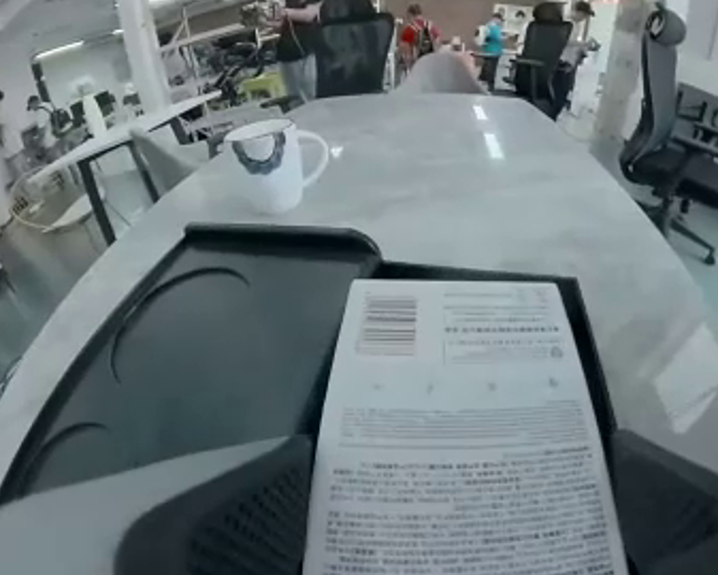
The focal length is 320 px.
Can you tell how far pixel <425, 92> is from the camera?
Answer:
About 58.2 in from the camera.
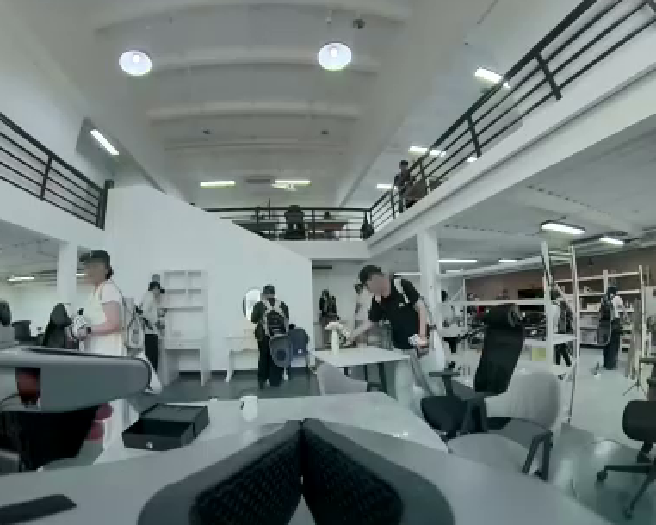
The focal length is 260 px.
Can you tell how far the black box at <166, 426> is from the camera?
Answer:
About 30.3 in from the camera.
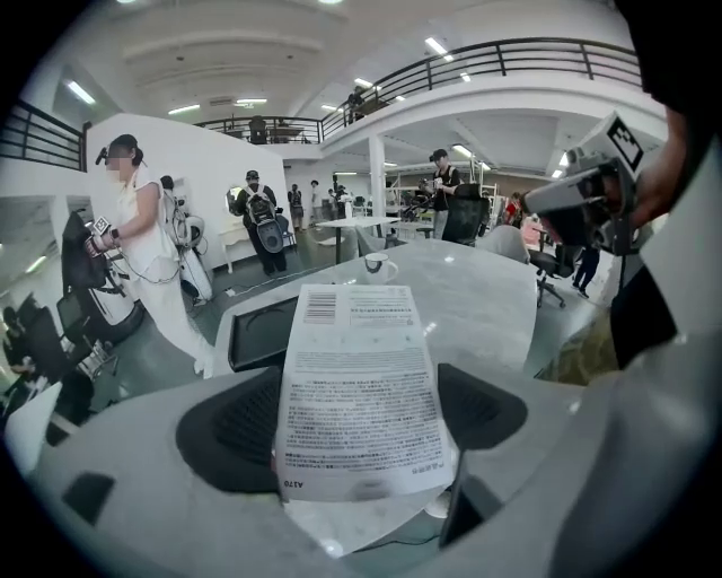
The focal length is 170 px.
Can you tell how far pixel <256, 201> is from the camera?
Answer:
About 79.5 in from the camera.
